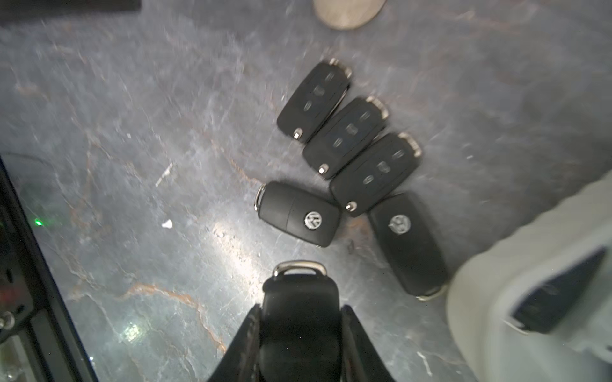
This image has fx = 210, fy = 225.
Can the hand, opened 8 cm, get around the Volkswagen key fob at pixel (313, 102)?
yes
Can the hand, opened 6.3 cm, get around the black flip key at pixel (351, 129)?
yes
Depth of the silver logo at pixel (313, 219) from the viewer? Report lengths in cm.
about 15.8 cm
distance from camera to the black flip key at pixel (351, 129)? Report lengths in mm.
about 159 mm
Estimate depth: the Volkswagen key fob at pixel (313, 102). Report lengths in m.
about 0.166 m
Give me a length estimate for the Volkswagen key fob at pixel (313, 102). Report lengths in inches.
about 2.7 in
